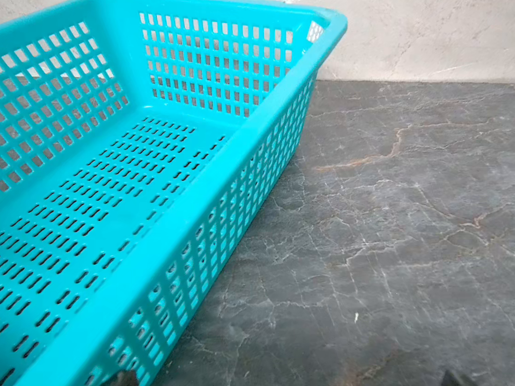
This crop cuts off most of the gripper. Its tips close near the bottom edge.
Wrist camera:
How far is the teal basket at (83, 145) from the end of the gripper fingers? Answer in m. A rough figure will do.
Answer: 0.31 m
